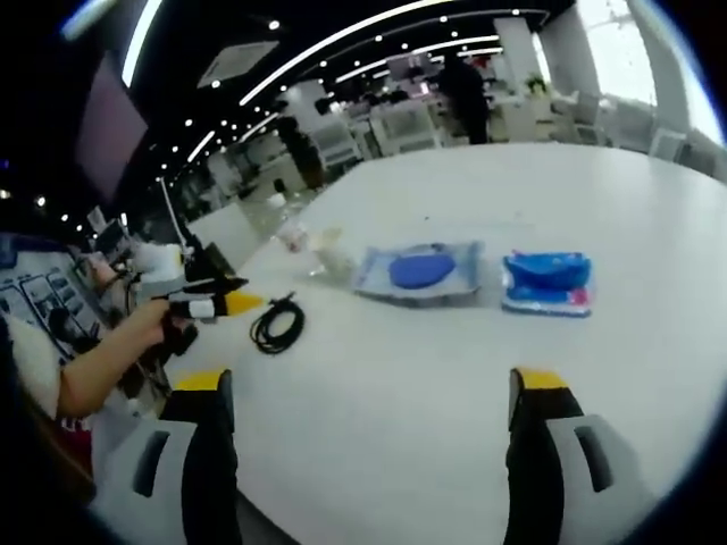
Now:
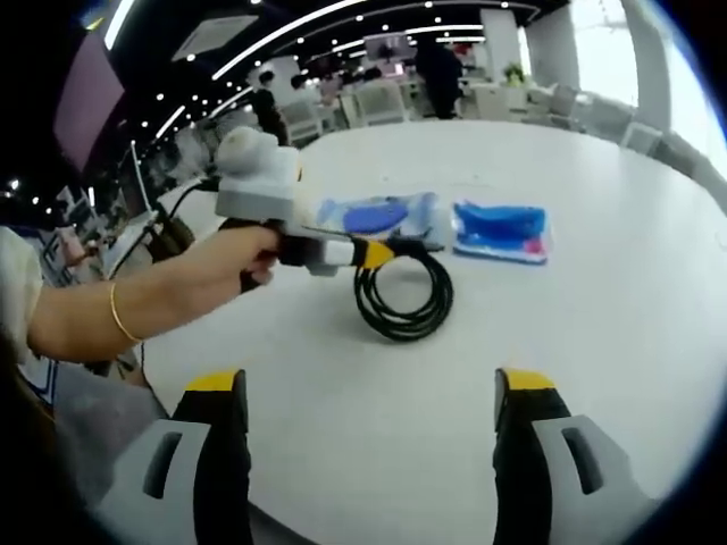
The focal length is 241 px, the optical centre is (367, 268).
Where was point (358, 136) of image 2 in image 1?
[392, 167]
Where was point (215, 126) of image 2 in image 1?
[246, 150]
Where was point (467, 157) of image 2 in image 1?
[507, 190]
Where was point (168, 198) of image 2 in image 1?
[201, 223]
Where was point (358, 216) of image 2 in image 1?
[404, 267]
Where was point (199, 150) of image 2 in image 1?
[231, 173]
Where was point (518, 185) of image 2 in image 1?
[560, 223]
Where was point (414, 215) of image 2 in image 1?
[462, 267]
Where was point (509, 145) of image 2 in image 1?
[546, 173]
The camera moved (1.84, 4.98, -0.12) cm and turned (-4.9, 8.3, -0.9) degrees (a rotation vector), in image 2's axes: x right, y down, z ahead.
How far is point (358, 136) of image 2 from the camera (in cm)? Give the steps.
Same point in image 1: (392, 167)
Lens distortion: too large to triangulate
Depth ~ 86.9 cm
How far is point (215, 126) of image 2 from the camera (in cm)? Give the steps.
Same point in image 1: (246, 150)
Lens distortion: too large to triangulate
Depth ~ 392.3 cm
